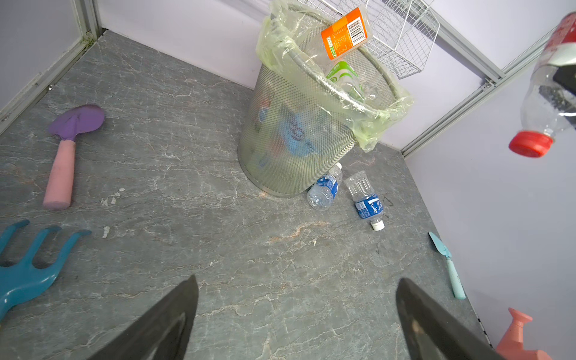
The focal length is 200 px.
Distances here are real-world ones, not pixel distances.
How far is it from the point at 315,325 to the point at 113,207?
39.8 centimetres

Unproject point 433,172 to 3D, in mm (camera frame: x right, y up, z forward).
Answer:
(619, 19, 886)

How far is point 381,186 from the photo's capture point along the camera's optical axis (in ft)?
2.386

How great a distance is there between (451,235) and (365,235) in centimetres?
46.5

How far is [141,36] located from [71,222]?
49.5cm

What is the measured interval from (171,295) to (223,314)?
297mm

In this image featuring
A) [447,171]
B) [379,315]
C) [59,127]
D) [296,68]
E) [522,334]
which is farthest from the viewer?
[447,171]

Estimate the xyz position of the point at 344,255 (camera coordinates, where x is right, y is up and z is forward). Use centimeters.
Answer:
(12.9, -17.9, 49.5)

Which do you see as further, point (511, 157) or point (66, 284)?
point (511, 157)

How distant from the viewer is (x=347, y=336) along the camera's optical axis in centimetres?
39.6

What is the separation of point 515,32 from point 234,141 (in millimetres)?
891

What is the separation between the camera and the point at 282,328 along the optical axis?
0.351 meters

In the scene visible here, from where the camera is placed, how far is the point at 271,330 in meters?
0.342

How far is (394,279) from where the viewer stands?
52.8cm

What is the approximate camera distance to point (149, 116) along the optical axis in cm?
44.1

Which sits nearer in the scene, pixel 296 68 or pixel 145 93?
pixel 296 68

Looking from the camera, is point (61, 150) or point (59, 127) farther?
point (59, 127)

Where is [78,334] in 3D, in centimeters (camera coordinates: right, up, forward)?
(-26.0, -18.0, 24.7)

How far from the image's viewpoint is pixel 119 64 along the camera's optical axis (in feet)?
1.553

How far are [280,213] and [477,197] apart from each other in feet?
2.438

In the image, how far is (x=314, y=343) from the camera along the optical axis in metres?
0.362

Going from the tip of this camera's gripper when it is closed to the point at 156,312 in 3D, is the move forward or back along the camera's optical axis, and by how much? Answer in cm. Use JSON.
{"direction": "back", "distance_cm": 2.2}

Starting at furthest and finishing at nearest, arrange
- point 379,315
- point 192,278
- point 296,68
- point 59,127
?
1. point 379,315
2. point 59,127
3. point 296,68
4. point 192,278

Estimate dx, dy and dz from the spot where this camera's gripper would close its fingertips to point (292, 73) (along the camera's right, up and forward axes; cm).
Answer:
(0.2, 17.8, 17.2)

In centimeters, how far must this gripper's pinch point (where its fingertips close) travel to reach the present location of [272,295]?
31.8

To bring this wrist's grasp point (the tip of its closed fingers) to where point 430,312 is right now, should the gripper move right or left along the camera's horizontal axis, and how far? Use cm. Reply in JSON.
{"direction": "right", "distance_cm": 5.0}

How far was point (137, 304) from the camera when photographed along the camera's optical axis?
0.930ft
